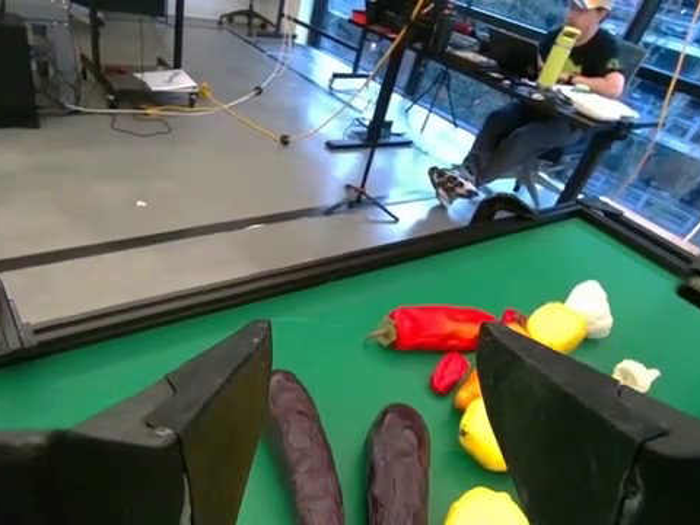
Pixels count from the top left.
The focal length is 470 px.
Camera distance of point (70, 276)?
Depth: 1.50 m.
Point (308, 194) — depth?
Estimated at 2.31 m.
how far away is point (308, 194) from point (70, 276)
Around 1.14 m, point to point.
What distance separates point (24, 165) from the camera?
Its depth is about 1.96 m.
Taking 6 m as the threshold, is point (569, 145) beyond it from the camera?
no
